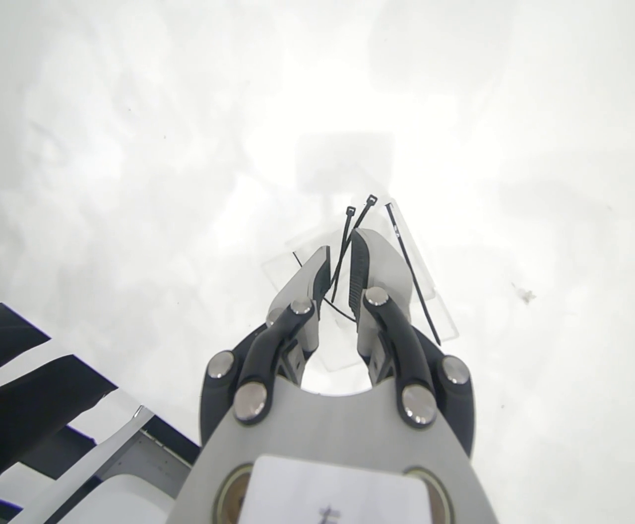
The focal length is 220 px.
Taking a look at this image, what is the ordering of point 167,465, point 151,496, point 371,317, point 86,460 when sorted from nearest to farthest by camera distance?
point 371,317 < point 151,496 < point 86,460 < point 167,465

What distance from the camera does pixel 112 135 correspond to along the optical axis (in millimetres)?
176

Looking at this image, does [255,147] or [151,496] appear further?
[151,496]

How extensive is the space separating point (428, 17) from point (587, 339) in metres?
0.233

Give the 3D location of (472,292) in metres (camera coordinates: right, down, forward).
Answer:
(0.100, 0.035, 0.162)

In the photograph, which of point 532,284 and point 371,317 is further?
point 532,284

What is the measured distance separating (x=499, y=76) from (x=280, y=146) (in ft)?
0.448

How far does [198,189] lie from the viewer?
0.177m

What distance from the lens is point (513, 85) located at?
123mm

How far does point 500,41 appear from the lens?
118mm

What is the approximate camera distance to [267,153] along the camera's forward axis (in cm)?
15.9

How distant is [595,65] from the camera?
11.4 centimetres

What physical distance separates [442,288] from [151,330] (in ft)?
0.958

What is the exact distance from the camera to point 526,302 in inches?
6.18

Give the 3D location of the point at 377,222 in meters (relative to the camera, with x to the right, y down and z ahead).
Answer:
(0.030, -0.016, 0.159)

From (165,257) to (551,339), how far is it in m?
0.323

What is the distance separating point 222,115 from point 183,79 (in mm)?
35

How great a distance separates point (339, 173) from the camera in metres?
0.154

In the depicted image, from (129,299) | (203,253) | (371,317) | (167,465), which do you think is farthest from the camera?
(167,465)

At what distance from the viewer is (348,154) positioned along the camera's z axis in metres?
0.149

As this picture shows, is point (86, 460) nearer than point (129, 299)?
No

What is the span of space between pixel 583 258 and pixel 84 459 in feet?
2.104

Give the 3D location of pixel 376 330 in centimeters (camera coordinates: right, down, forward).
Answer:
(1.4, 3.1, 8.0)
